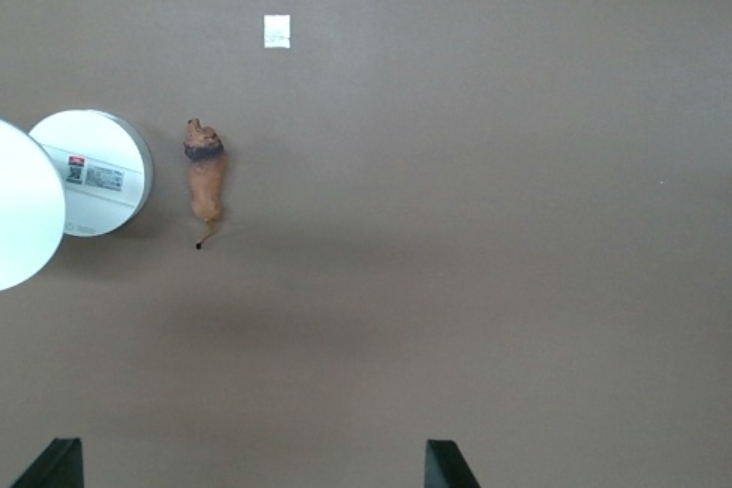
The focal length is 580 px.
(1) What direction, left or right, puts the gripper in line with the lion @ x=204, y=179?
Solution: left
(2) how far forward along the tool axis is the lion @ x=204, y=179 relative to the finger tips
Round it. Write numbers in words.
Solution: thirty-six centimetres
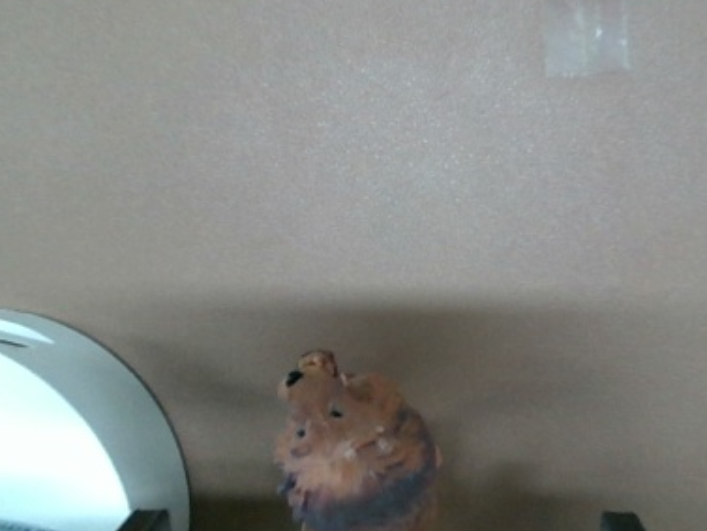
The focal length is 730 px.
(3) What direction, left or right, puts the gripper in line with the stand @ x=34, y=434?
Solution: left
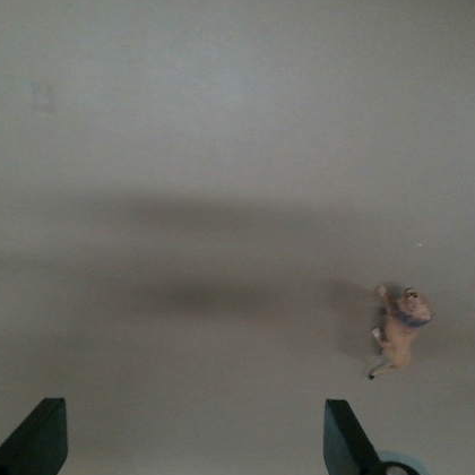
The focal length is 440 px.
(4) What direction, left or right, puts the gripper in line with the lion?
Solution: right
